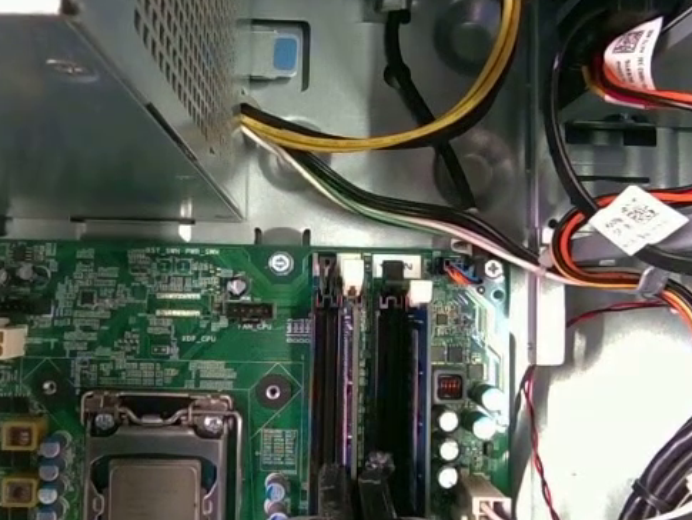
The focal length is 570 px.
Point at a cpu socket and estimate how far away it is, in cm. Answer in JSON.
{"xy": [154, 490], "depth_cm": 18.3}
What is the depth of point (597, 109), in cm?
19.0
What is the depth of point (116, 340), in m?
0.191
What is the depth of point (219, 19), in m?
0.140
